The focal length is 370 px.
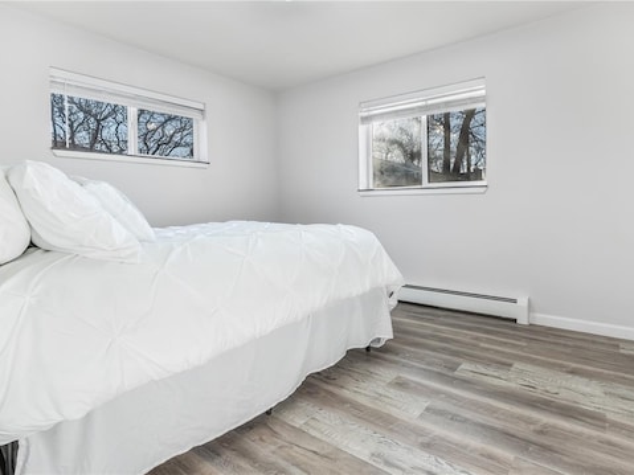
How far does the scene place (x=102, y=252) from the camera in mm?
1206

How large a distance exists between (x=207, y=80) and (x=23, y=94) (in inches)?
59.0

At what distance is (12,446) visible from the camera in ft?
4.21

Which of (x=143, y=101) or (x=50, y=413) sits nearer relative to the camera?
(x=50, y=413)

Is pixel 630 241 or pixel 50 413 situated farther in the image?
pixel 630 241

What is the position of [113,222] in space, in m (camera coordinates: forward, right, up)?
(1.27, -0.65, 0.05)

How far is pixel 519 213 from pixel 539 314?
0.79m

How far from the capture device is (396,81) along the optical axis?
3.44 metres

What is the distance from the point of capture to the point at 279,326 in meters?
1.58

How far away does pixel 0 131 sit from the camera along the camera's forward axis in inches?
105

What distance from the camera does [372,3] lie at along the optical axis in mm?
2483

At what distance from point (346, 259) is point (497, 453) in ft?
3.61

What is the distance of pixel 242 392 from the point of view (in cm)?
154

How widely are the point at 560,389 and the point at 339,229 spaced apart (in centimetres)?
143

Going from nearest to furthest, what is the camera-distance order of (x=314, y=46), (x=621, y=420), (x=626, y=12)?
(x=621, y=420)
(x=626, y=12)
(x=314, y=46)

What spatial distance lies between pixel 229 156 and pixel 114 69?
1213 mm

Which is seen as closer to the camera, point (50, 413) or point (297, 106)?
point (50, 413)

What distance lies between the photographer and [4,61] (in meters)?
2.67

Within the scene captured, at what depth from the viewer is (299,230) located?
6.77 feet

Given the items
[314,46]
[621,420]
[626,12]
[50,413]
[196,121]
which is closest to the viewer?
[50,413]

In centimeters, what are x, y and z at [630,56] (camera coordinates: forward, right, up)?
(227, 207, 120)

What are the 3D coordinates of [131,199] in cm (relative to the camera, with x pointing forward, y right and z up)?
(331, -155, 33)

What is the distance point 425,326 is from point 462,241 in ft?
2.75
